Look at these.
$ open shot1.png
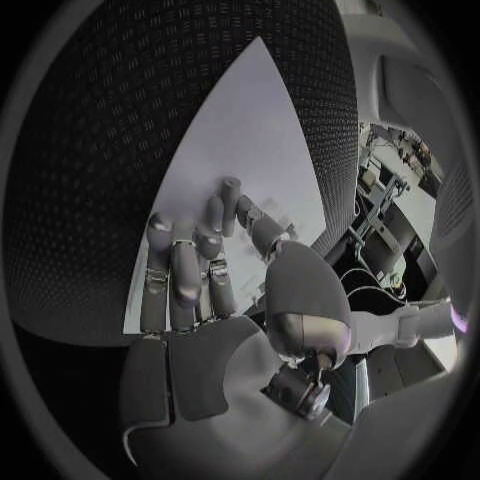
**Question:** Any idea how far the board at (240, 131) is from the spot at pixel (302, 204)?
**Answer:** 151 millimetres

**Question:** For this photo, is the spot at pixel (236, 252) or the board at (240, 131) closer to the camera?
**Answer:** the board at (240, 131)

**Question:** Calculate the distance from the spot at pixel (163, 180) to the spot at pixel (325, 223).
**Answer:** 383 millimetres

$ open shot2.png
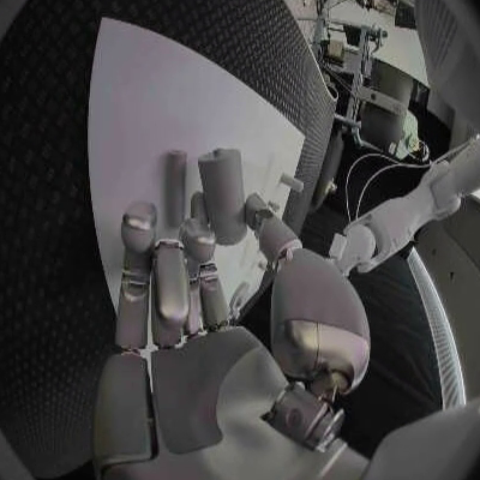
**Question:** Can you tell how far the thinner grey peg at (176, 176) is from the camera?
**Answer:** 125 millimetres

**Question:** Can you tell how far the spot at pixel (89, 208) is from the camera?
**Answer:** 79 millimetres

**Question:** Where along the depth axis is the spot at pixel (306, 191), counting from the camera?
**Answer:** 569 millimetres

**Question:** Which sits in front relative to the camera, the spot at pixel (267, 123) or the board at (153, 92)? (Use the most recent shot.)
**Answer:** the board at (153, 92)

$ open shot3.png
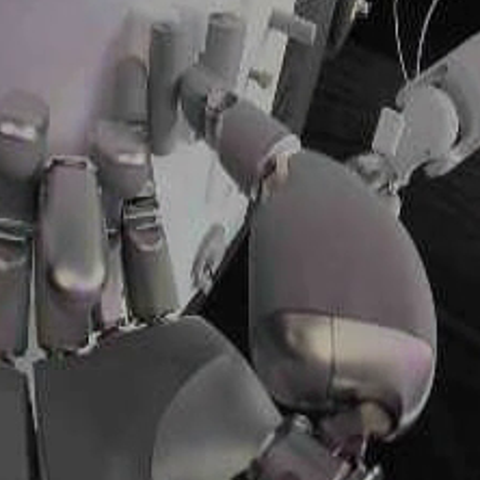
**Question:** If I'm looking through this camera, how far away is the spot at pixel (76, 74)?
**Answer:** 96 millimetres

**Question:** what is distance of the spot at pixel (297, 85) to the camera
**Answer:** 508 millimetres

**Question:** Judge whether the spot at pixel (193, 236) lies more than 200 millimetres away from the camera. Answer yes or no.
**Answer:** yes

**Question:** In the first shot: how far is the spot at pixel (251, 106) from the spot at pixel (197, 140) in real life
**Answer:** 47 millimetres

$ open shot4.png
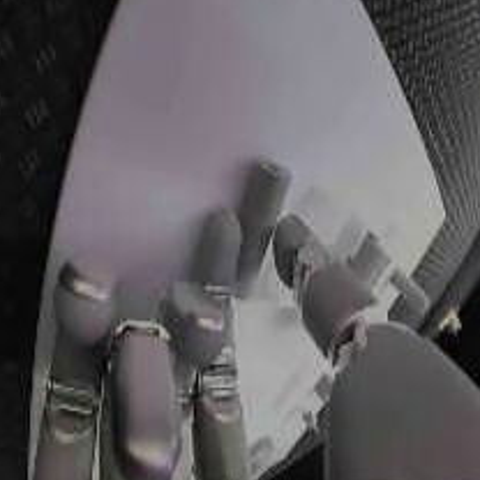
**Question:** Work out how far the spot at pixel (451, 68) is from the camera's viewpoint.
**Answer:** 195 millimetres

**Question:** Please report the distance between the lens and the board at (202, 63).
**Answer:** 96 millimetres

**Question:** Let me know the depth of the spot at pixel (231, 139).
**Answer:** 117 millimetres

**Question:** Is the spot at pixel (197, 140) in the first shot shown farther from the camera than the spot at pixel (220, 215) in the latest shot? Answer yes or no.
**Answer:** no

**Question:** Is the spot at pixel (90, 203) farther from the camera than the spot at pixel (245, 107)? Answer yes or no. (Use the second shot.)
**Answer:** no

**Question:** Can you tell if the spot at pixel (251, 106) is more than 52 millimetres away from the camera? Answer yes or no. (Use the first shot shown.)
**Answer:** yes

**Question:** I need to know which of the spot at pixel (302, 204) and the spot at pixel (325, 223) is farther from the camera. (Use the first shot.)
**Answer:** the spot at pixel (325, 223)

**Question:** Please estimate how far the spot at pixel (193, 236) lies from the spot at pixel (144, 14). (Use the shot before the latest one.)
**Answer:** 213 millimetres

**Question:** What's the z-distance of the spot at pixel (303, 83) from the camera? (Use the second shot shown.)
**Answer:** 247 millimetres

